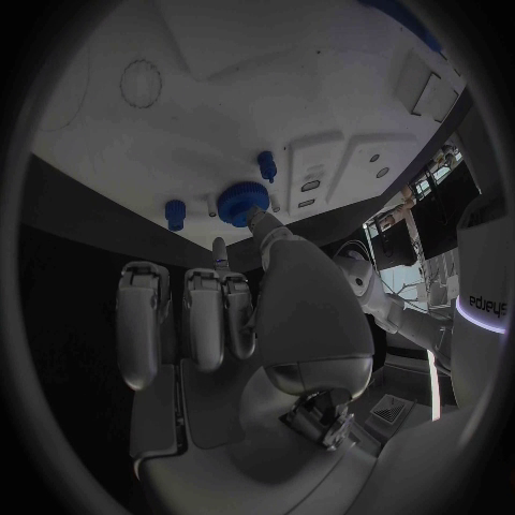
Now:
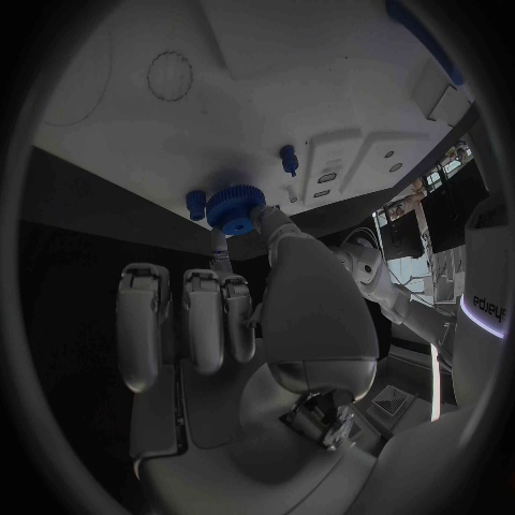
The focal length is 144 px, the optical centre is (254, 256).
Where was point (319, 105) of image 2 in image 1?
[294, 107]
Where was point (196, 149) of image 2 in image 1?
[172, 157]
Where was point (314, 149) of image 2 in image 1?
[294, 155]
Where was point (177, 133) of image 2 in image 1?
[152, 140]
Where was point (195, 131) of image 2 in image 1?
[169, 138]
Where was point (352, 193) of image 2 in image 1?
[339, 203]
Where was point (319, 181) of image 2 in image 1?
[302, 190]
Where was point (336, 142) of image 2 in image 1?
[316, 145]
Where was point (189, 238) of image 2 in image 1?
[174, 251]
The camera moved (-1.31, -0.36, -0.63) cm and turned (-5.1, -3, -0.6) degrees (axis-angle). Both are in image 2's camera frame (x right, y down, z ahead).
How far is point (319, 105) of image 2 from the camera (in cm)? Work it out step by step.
Same point in image 1: (294, 107)
Lens distortion: too large to triangulate
Estimated depth ≈ 7.3 cm
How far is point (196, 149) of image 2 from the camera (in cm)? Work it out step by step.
Same point in image 1: (172, 157)
Lens distortion: too large to triangulate
Estimated depth ≈ 9.0 cm
